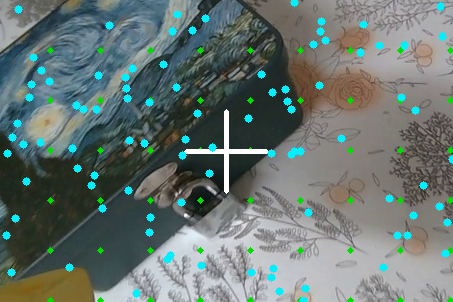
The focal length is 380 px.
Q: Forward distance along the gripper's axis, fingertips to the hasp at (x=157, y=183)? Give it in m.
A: Around 0.079 m to go.
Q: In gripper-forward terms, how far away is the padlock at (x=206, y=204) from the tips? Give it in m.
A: Around 0.099 m to go.
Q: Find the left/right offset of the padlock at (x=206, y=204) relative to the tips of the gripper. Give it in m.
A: That's 0.035 m to the left.
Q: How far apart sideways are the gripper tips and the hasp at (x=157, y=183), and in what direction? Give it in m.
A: It comes to 0.053 m to the left.
